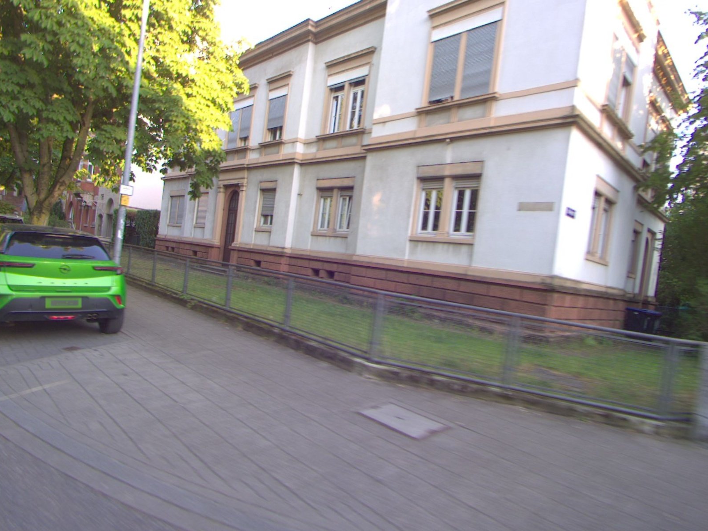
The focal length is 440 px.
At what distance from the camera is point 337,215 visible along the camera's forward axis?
15.7 metres

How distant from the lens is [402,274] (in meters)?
12.2

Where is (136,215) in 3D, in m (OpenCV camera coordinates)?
(-14.18, -3.13, 28.62)

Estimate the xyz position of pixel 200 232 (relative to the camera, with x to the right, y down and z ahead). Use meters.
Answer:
(-7.79, -1.58, 22.29)

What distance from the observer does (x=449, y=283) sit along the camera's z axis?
36.5ft

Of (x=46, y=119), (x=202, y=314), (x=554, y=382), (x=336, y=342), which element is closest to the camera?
(x=554, y=382)

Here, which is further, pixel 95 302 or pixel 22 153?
pixel 22 153

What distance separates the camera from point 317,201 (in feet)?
53.8

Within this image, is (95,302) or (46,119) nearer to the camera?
(95,302)

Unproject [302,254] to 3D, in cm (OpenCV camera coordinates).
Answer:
(-191, -40, 1634)

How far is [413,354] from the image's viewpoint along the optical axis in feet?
21.1

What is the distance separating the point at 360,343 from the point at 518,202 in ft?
17.9

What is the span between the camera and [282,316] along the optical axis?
338 inches

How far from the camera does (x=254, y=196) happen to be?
18.8 meters

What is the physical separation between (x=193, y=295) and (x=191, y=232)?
14379 millimetres

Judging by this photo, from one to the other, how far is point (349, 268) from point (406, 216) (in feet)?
10.2

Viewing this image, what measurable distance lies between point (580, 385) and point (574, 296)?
4.92m

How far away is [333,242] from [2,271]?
1064cm

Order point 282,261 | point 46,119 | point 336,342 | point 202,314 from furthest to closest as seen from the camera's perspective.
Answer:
point 282,261, point 46,119, point 202,314, point 336,342

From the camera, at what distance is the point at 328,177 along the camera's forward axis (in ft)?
52.1

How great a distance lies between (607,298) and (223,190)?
54.0 feet

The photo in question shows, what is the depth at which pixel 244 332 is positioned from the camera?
7.58 metres

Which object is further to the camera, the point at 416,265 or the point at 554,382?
the point at 416,265
